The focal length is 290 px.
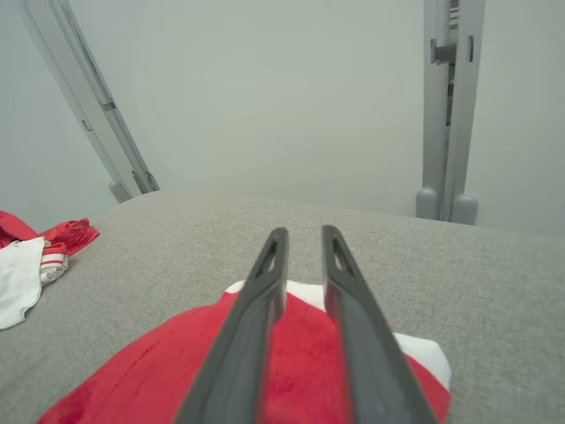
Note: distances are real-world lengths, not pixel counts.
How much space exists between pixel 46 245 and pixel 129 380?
1.022ft

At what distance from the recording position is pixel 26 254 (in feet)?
1.134

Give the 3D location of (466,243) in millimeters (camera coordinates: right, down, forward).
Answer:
(163, 28, 248)

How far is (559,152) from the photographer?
40.1cm

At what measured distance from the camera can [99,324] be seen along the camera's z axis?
0.260 meters

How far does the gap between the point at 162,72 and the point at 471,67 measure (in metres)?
0.750

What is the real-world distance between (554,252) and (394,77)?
381 mm

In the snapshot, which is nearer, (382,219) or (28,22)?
(382,219)

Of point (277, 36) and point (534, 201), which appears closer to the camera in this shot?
point (534, 201)

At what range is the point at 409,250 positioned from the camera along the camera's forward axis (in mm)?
253

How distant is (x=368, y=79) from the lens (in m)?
0.518

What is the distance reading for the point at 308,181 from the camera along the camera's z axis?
726 mm

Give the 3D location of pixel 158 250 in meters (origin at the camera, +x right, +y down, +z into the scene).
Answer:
(-0.143, 0.045, 0.344)

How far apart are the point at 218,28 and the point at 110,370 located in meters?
0.688

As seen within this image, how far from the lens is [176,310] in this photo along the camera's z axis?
0.818ft

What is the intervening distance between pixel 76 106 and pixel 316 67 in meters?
0.812

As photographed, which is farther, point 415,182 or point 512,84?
point 415,182

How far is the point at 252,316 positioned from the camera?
0.069 meters

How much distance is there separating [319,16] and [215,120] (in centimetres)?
38.9

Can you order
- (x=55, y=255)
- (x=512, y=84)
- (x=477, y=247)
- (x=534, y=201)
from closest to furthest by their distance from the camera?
(x=477, y=247)
(x=55, y=255)
(x=512, y=84)
(x=534, y=201)

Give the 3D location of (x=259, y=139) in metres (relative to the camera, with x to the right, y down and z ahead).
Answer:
(-0.057, -0.183, 0.745)

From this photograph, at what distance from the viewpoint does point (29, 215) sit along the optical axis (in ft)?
2.885

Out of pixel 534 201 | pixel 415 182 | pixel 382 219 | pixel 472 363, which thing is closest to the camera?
pixel 472 363
